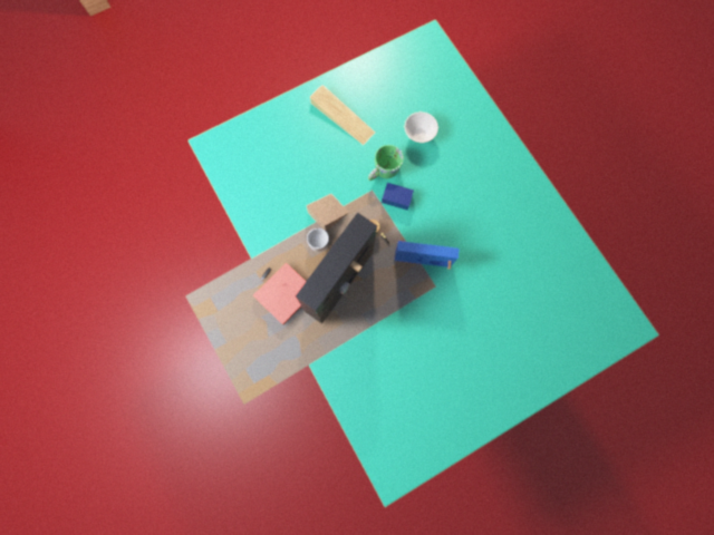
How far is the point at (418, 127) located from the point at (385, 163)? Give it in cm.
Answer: 13.6 centimeters.
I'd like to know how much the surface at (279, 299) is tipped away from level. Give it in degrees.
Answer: 0 degrees.
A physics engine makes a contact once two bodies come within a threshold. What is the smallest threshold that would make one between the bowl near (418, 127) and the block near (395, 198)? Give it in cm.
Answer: 12.3 centimeters.
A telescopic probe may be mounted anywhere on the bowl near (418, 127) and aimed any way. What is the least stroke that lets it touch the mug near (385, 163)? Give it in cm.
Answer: 4.9 centimeters.
